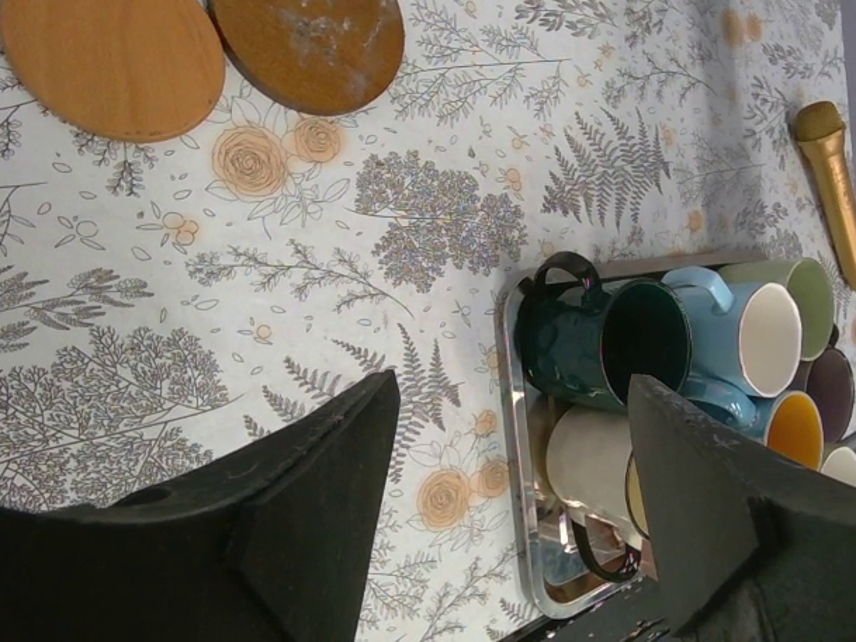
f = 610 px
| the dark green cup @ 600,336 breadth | 12.2 cm |
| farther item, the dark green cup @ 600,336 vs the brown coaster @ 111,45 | The dark green cup |
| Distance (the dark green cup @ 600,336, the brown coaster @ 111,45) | 29.3 cm |
